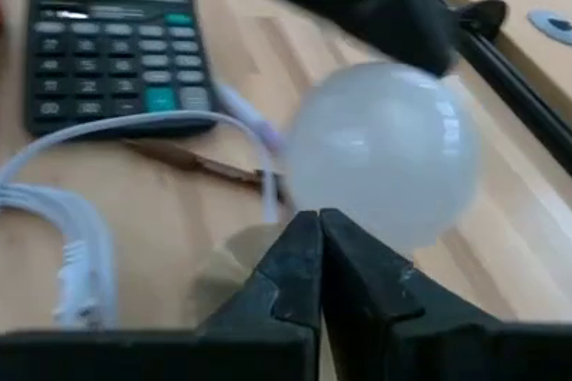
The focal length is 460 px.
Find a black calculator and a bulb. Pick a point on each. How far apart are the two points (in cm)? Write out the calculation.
Black calculator: pixel (115, 55), depth: about 30.6 cm
Bulb: pixel (351, 160), depth: about 13.3 cm
Difference in the image plane: about 14.6 cm
Depth difference = 30.6 - 13.3 = 17.3 cm
Straight-line distance = sqrt(difference in the image plane^2 + depth difference^2) = sqrt(14.6^2 + 17.3^2) = 22.6 cm
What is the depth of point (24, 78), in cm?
28.0
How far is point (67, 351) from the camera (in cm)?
3.5
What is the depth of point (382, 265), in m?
0.076
